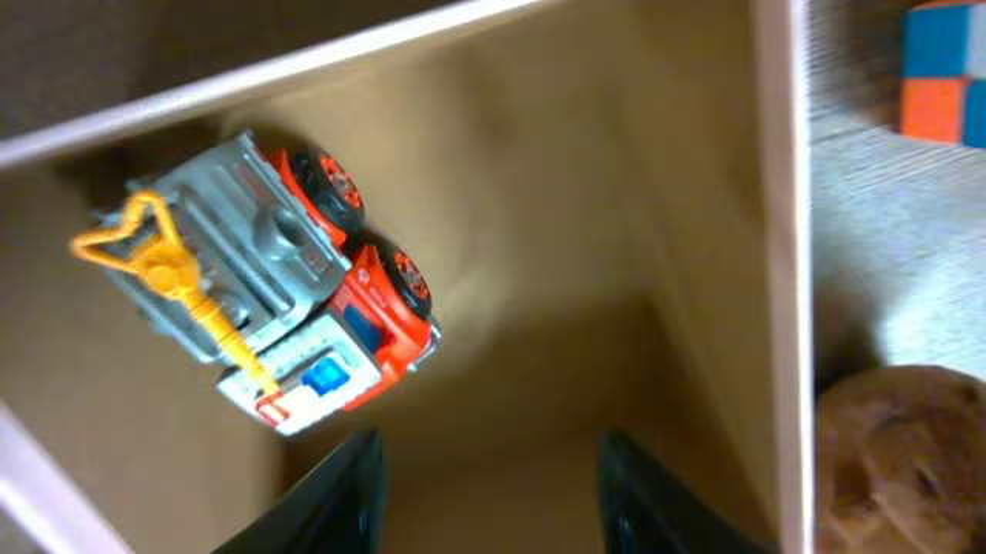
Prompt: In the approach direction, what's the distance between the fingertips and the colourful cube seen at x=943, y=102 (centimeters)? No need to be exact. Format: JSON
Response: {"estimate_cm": 13}

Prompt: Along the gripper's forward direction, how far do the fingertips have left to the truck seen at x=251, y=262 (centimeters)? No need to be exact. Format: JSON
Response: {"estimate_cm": 5}

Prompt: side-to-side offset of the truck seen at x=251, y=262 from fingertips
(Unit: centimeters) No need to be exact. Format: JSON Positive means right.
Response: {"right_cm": -6}

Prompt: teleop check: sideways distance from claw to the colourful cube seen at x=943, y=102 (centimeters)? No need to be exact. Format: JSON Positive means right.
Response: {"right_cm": 17}

